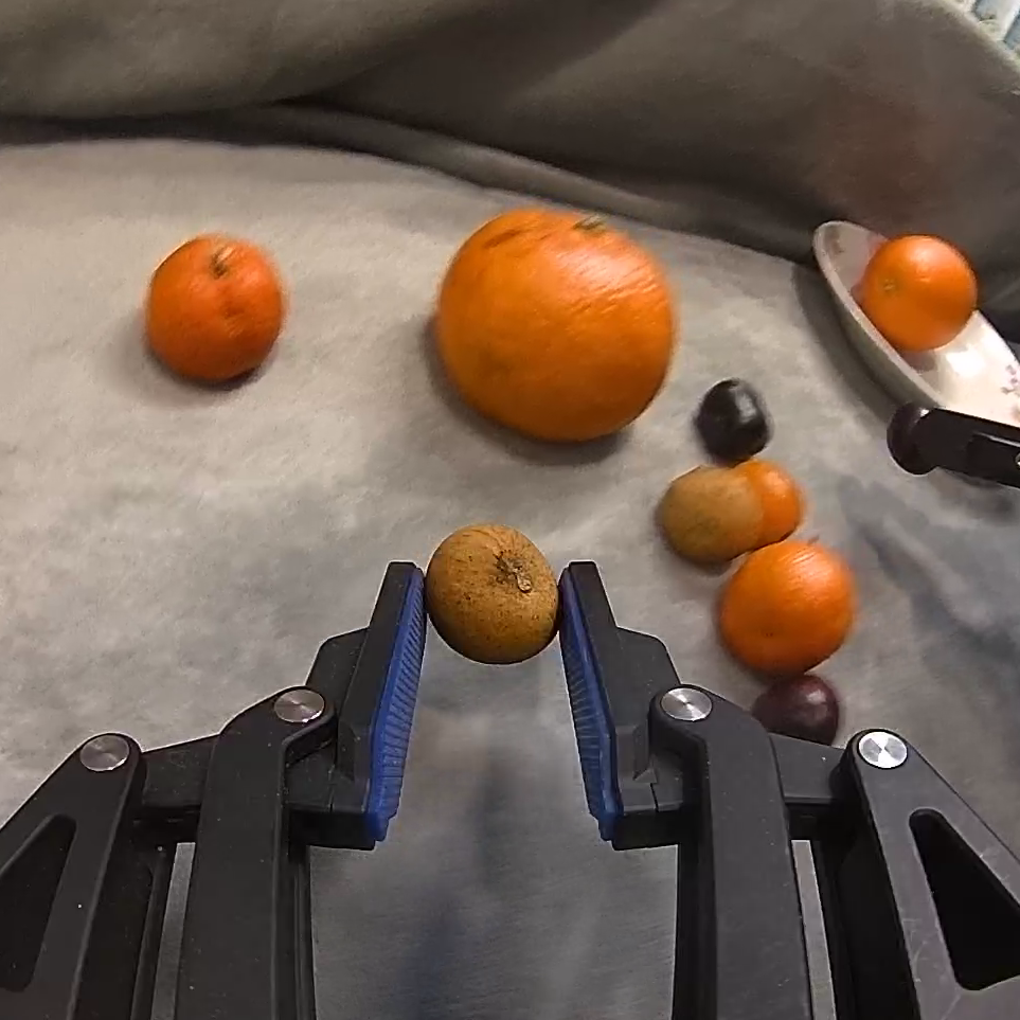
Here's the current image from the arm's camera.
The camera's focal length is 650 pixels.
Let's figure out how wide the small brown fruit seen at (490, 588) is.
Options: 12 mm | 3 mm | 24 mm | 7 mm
24 mm
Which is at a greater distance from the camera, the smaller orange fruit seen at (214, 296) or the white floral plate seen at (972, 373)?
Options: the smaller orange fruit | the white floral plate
the white floral plate
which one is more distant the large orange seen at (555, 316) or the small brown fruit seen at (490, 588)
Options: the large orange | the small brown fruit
the large orange
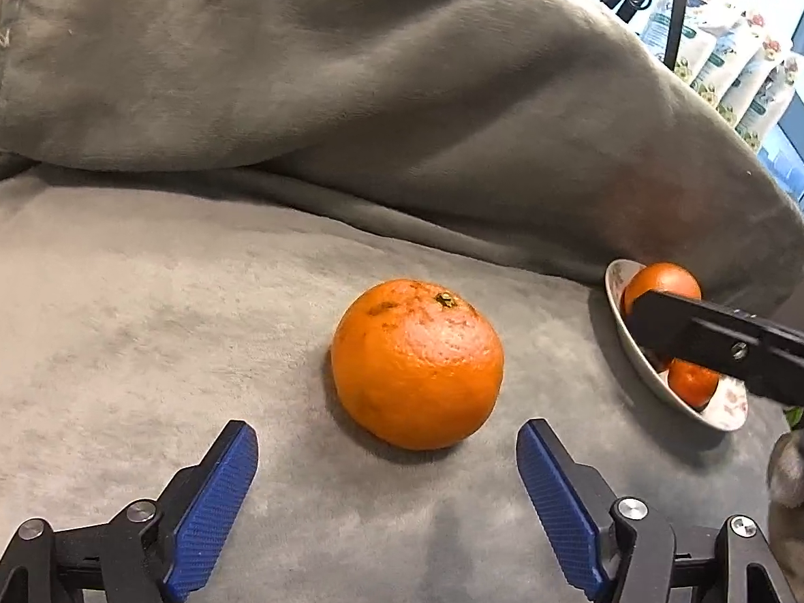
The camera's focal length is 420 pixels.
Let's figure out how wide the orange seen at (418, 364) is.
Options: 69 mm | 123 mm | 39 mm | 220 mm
69 mm
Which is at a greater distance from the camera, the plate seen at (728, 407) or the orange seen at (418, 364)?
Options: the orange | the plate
the plate
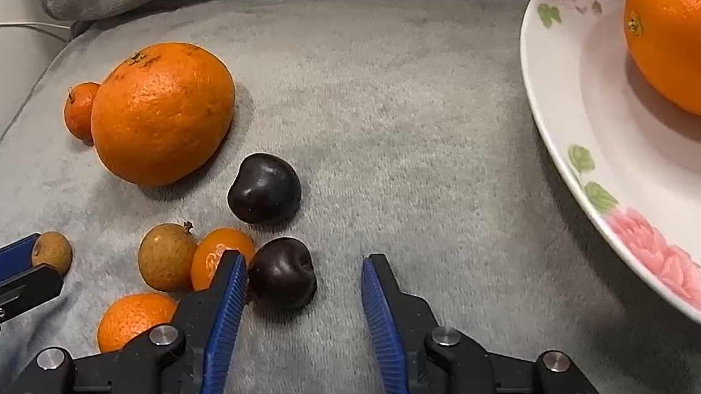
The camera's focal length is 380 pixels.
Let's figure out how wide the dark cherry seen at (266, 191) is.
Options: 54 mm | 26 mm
26 mm
